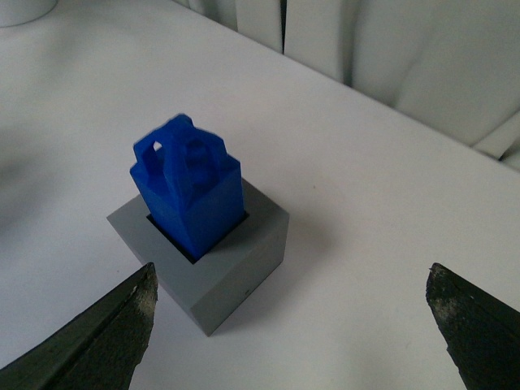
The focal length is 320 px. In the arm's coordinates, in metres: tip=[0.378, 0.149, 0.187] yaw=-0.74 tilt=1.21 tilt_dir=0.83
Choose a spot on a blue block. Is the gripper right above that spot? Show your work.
Blue block: pixel (184, 174)
Spot straight below the gripper: (267, 382)
Error right in the image ≈ -0.046 m
Error up in the image ≈ 0.065 m
Image right, in the arm's axes = (cos(yaw), sin(yaw)) = (cos(-0.74), sin(-0.74)) = (0.738, -0.674)
Image up, in the arm's axes = (-sin(yaw), cos(yaw)) = (0.674, 0.738)
Move = error right × image right + error up × image up = -0.046 × (0.738, -0.674) + 0.065 × (0.674, 0.738) = (0.010, 0.079) m
Target = tip + move = (0.378, 0.149) + (0.010, 0.079) = (0.388, 0.228) m
Distance to move = √(0.010² + 0.079²) = 0.080 m
Lined up (within 0.02 m)? 0.080 ≥ 0.02, so no
